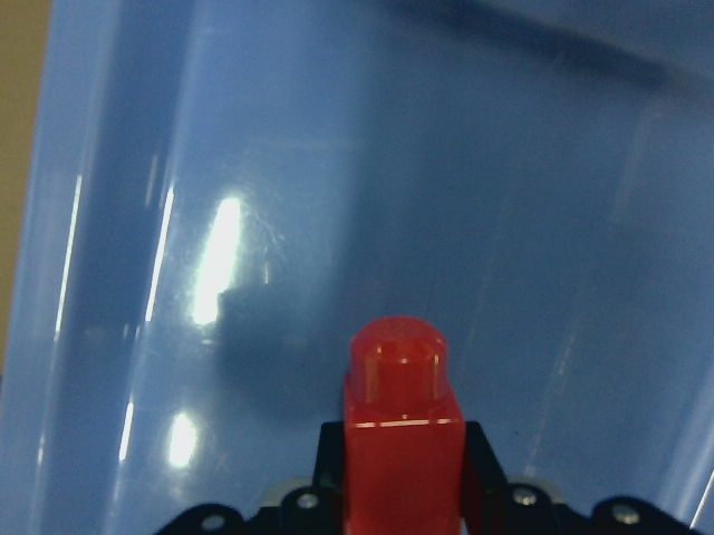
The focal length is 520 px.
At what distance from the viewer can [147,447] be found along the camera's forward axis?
17.4 cm

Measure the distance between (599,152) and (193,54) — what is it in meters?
0.131

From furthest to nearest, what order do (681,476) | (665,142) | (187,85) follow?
(681,476)
(665,142)
(187,85)

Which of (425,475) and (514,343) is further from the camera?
(514,343)

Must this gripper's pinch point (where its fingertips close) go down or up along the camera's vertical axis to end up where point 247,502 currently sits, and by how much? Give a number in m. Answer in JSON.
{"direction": "down", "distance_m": 0.025}

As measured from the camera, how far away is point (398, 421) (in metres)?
0.137

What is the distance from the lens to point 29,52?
145 mm

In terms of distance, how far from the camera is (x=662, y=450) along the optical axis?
198 mm

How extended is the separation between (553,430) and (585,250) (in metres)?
0.068

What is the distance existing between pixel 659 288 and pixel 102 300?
0.184m

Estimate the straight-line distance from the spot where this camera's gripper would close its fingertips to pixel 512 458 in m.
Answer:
0.055

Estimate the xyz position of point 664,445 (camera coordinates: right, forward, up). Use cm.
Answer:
(11.7, 19.8, -6.7)

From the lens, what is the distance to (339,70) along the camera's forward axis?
0.156 metres

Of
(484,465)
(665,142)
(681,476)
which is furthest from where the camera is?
(681,476)

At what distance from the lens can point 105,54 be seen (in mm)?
126

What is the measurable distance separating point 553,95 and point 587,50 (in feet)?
0.053

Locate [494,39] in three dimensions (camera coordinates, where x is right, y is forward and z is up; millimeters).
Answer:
(41, 159, 71)

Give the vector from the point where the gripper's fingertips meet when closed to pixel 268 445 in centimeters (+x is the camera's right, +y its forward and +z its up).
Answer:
(-4.4, 1.9, -0.3)

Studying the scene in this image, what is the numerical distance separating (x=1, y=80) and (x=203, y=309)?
0.087 m

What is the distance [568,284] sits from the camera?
179 mm

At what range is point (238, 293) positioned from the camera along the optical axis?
0.167 m

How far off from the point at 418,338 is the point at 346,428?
31mm

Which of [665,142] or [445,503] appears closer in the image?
[445,503]

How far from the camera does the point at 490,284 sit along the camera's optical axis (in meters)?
0.176

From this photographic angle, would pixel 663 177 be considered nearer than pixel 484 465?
No

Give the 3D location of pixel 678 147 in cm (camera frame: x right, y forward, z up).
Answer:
(10.7, 17.3, 4.1)

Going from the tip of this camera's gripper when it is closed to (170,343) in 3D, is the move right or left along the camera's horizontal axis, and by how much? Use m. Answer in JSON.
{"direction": "left", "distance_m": 0.074}
